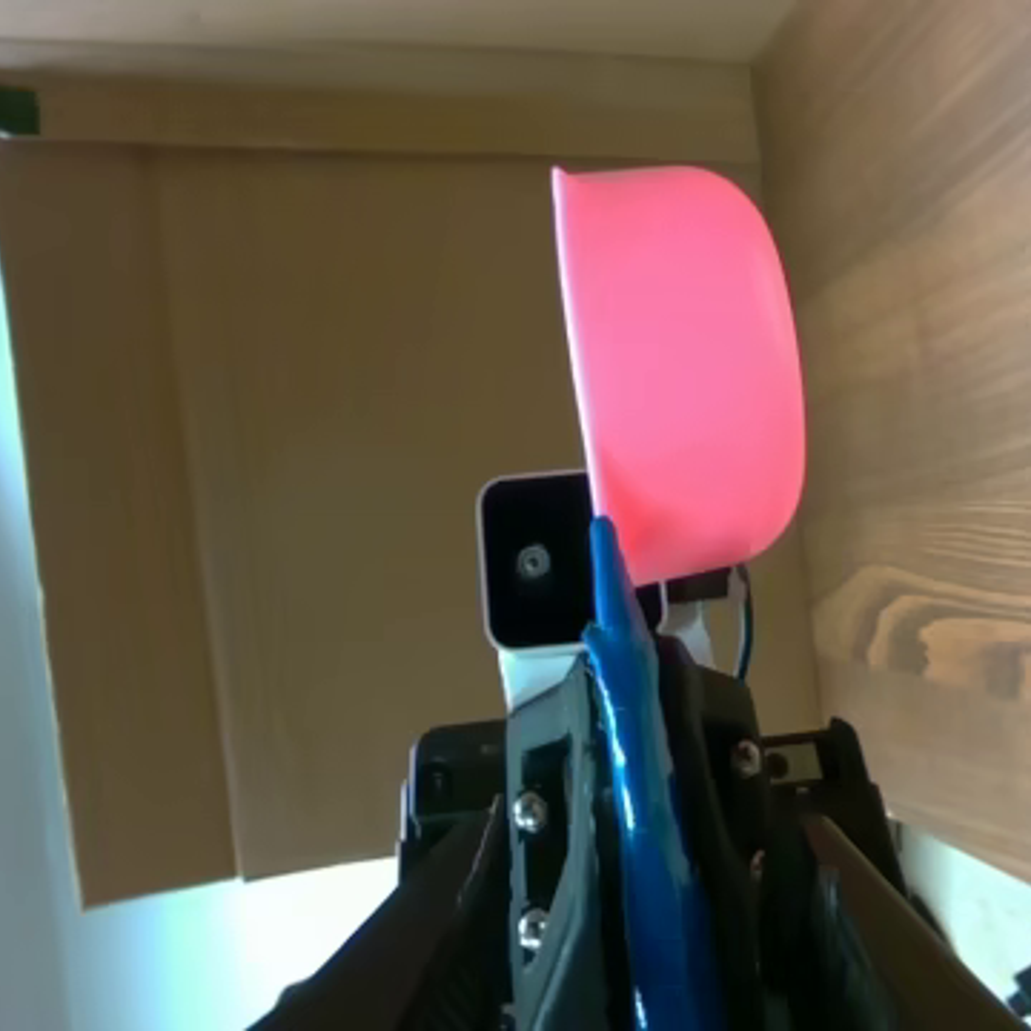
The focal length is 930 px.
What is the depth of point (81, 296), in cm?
83.9
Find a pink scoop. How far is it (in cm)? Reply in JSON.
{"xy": [668, 259], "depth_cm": 13.2}
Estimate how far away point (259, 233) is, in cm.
88.4
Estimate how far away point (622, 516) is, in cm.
13.3
